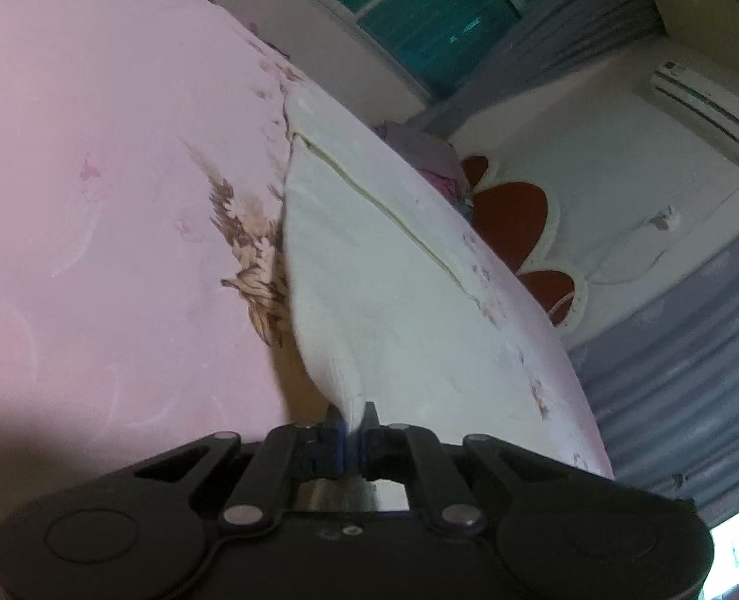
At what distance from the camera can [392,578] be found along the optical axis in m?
0.04

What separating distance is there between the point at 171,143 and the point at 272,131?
5.49 inches

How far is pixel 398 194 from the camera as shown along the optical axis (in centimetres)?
52.1

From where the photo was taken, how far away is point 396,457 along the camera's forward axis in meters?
0.10

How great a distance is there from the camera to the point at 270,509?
5.9 centimetres

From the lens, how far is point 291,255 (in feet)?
0.69

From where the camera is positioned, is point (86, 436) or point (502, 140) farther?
point (502, 140)

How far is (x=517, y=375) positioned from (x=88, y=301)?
0.52 metres

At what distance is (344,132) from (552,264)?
1.30 m

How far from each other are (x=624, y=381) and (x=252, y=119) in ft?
4.34

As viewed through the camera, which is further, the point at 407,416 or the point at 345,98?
the point at 345,98

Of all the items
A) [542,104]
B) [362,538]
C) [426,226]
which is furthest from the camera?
[542,104]

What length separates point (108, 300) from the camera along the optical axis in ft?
0.35

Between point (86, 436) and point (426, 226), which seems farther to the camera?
point (426, 226)

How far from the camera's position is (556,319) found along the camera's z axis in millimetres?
1349

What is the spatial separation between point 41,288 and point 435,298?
13.76 inches

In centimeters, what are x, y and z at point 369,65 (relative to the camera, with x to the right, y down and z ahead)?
(1.5, -132.2, 177.8)

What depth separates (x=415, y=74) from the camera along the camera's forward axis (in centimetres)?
188.8

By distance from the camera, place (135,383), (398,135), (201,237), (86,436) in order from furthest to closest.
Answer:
(398,135)
(201,237)
(135,383)
(86,436)

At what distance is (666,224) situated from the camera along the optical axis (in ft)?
3.90

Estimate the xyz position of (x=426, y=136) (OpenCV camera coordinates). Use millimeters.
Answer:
(316, -901, 1873)

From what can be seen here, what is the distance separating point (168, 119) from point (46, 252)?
13.8 cm

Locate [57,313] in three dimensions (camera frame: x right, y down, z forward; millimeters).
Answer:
(-99, 3, 86)
